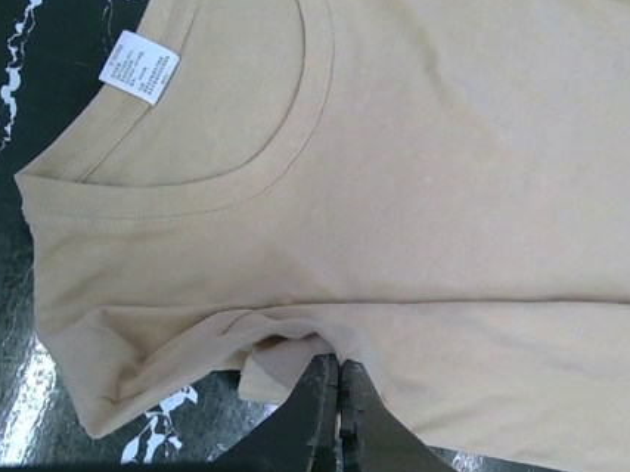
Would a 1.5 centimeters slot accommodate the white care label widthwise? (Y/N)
N
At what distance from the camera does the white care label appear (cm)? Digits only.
29.9
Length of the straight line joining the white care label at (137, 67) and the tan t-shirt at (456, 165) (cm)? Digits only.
19.0
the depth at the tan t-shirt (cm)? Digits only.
35.5
